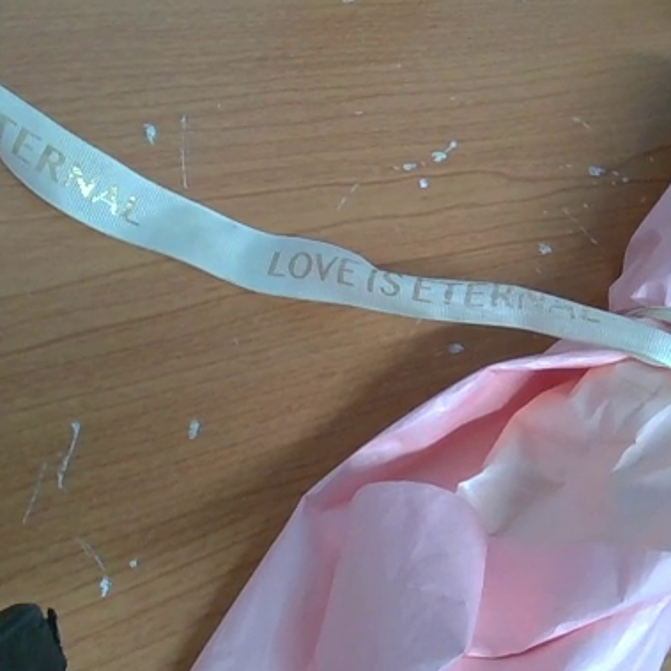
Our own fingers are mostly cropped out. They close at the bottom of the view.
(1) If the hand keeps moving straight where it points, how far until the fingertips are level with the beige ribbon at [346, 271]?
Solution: 15.8 cm.
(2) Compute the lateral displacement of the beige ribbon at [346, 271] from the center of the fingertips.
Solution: 1.2 cm left.
